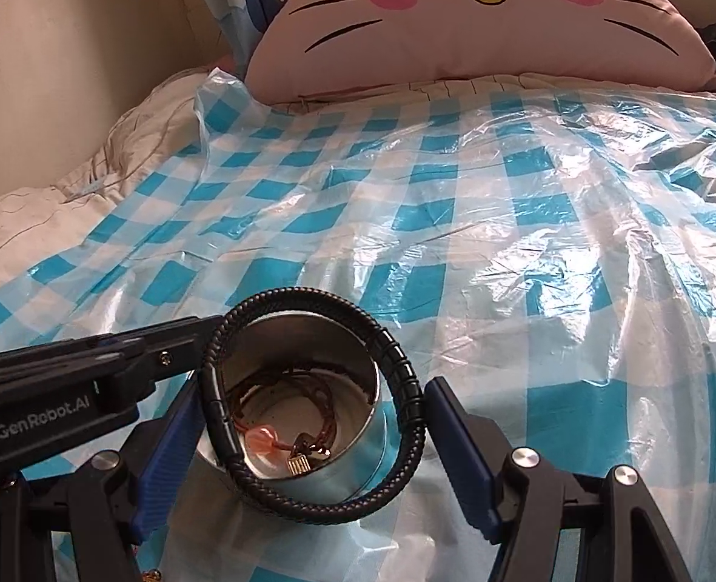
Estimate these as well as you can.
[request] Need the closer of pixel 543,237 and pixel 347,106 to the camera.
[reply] pixel 543,237
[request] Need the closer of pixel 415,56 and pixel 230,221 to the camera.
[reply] pixel 230,221
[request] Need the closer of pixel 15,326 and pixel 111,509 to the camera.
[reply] pixel 111,509
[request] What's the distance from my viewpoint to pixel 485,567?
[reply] 0.118 metres
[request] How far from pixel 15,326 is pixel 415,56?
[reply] 0.808 metres
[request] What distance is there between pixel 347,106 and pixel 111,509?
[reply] 0.786 metres
